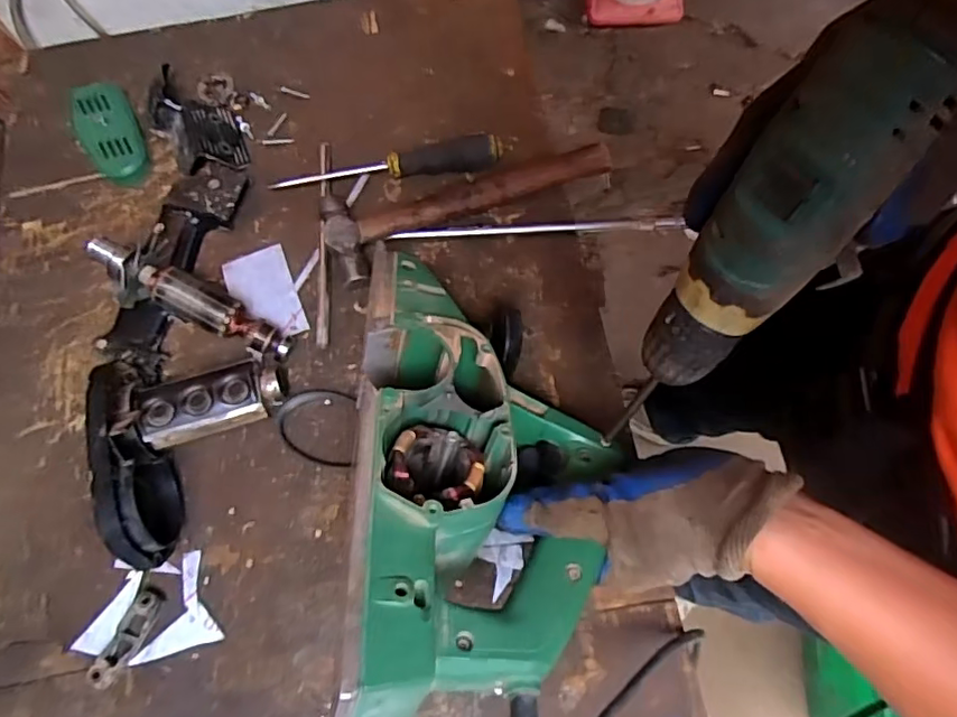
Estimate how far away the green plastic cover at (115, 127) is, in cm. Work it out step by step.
Edges: (88, 84), (131, 185)
Physical span ≈ 9.5 cm
Span in pixels = √((131 − 88)² + (185 − 84)²) = 110 px
Focal length ≈ 640 px
Distance = focal length × physical span / span in pixels = 640 × 9.5 / 110 = 55.3 cm
